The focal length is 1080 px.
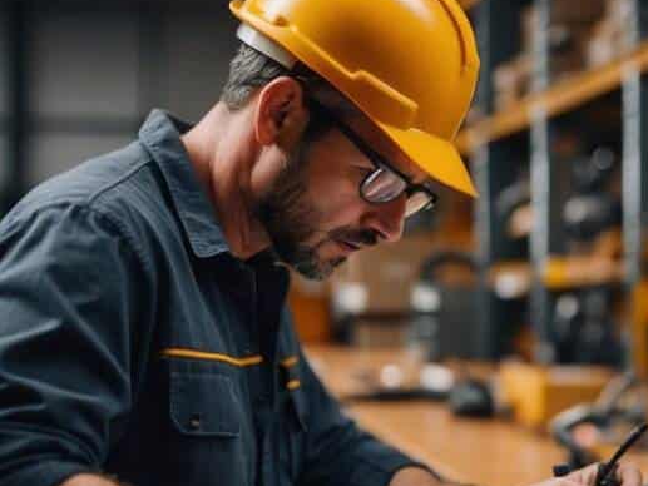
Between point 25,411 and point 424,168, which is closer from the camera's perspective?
point 25,411

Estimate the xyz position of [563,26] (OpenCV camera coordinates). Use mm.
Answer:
(781, -703, 3504)

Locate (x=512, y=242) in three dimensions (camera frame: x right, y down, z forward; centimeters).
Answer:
(75, 0, 423)

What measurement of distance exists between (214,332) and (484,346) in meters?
2.78

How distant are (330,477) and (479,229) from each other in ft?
8.99

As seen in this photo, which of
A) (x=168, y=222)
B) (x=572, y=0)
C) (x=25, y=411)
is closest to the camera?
(x=25, y=411)

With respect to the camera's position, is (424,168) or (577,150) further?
(577,150)

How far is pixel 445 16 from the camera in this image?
1.43 meters

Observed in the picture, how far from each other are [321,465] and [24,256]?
0.68 meters

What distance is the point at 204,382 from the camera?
1.31 m

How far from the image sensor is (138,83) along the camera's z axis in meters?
13.1

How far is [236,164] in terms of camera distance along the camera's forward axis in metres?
1.45

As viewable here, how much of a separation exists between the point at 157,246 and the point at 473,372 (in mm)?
2334

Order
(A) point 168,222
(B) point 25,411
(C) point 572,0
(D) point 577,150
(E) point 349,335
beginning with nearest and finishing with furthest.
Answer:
(B) point 25,411 < (A) point 168,222 < (C) point 572,0 < (D) point 577,150 < (E) point 349,335

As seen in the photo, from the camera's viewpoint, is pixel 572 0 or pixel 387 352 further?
pixel 387 352

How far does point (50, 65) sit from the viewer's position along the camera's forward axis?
42.8ft

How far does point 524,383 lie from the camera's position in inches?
108

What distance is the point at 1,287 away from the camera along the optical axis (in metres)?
1.11

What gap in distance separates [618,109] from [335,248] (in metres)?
2.26

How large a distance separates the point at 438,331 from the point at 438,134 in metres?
2.63

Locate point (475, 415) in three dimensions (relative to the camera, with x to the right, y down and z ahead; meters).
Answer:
(0.40, 0.46, 2.83)

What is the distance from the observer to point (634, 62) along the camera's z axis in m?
2.79

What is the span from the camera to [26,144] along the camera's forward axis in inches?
512
